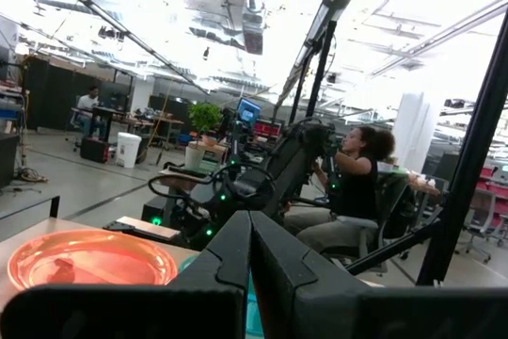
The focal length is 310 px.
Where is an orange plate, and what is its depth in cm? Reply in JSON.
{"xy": [83, 255], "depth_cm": 34.8}
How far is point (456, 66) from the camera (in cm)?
402.3
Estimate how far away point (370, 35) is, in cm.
425.8
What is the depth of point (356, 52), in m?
4.583
